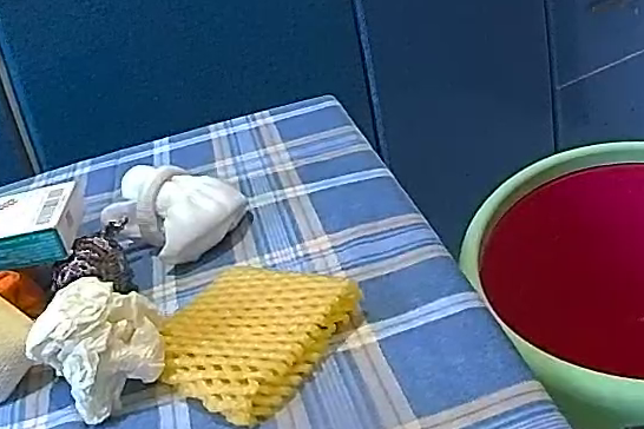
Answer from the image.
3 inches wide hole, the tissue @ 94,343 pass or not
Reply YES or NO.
YES
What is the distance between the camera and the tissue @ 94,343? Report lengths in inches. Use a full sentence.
The scene depth at the tissue @ 94,343 is 11.4 inches.
